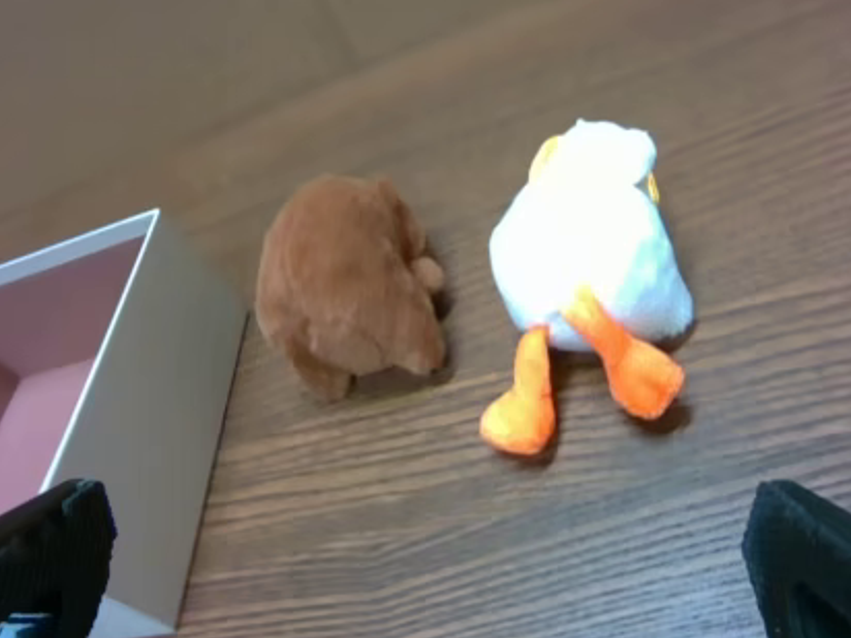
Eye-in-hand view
The arm's lateral step to align the jaws with the brown plush is 2.9 cm left.
The remaining forward travel before the fingers are even with the duck is 17.4 cm.
Measured sideways from the fingers, the position of the duck is 6.7 cm right.
The forward distance from the fingertips along the tool axis to the brown plush is 19.0 cm.
